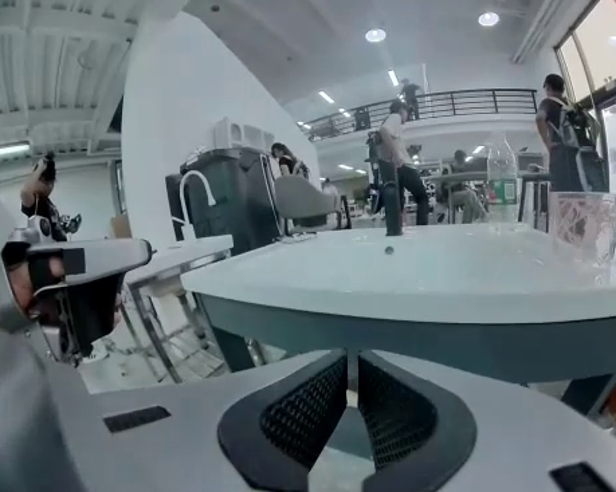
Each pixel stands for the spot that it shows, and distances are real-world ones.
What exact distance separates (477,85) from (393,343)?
23.409 ft

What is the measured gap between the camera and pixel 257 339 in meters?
0.32

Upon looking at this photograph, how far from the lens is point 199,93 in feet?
6.97

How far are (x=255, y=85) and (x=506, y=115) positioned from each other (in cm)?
607.2

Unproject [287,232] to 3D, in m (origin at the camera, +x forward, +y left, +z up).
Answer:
(1.588, 0.157, 0.103)

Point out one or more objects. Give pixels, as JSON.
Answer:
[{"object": "mug", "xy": [587, 235]}]

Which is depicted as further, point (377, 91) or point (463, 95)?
point (377, 91)

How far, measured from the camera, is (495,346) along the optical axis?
120 millimetres

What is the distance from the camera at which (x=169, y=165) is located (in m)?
1.97

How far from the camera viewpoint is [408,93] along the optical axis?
14.610 feet

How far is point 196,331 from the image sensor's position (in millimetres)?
1048

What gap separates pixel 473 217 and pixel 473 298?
280.9cm

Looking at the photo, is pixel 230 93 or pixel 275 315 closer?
pixel 275 315

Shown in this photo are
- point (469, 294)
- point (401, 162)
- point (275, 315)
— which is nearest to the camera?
point (469, 294)

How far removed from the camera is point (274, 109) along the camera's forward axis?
10.914ft

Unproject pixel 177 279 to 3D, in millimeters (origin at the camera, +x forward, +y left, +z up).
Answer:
(776, 528, -130)

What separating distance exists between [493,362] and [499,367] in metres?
0.01

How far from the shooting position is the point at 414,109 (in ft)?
14.94
